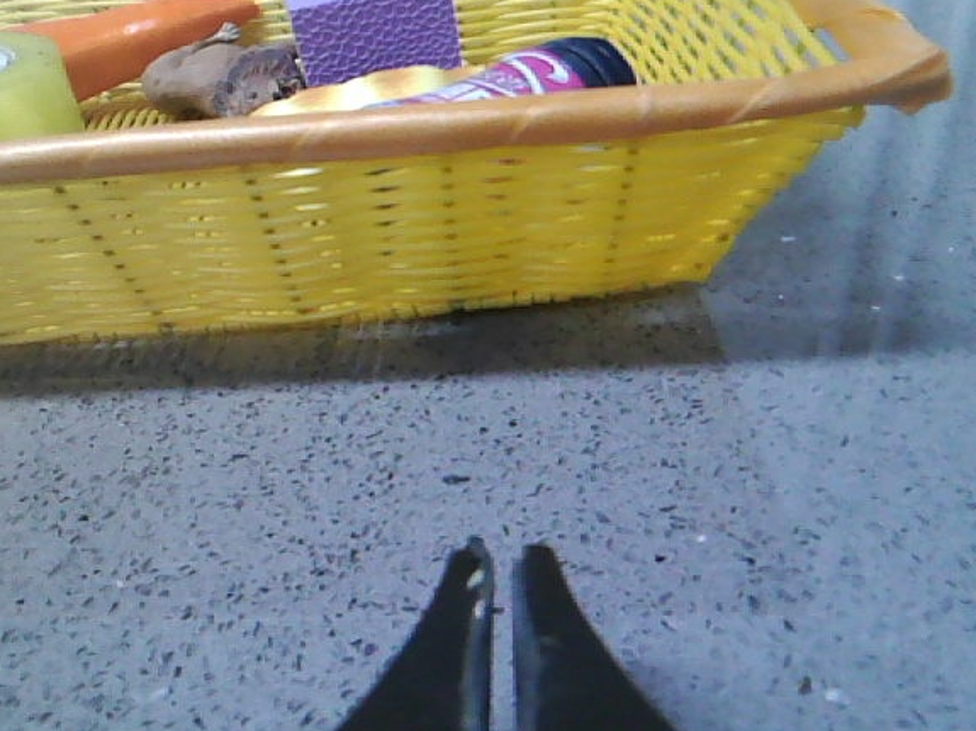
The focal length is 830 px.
(1) whats the distance to the yellow basket @ column 369, row 231 from the gripper fingers
Use a full sentence.
Solution: The distance from the fingertips to the yellow basket @ column 369, row 231 is 10.5 cm.
(2) Tell me the distance from the viewpoint to the dark bottle @ column 537, row 68. Use a full sentence.
Solution: Looking through the camera, the dark bottle @ column 537, row 68 is about 23.3 cm away.
(3) Give the horizontal offset in the image from the fingertips to the dark bottle @ column 537, row 68. Use a full sentence.
Solution: The arm's lateral step to align the jaws with the dark bottle @ column 537, row 68 is 1.4 cm to the right.
